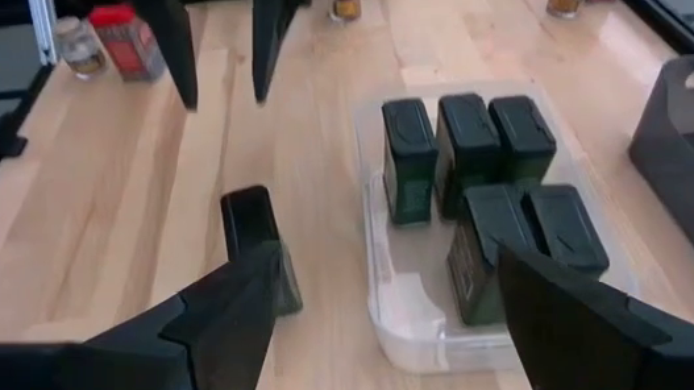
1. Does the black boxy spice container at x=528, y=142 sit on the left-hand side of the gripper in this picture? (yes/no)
No.
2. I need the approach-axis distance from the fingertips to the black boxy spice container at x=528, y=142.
172 mm.
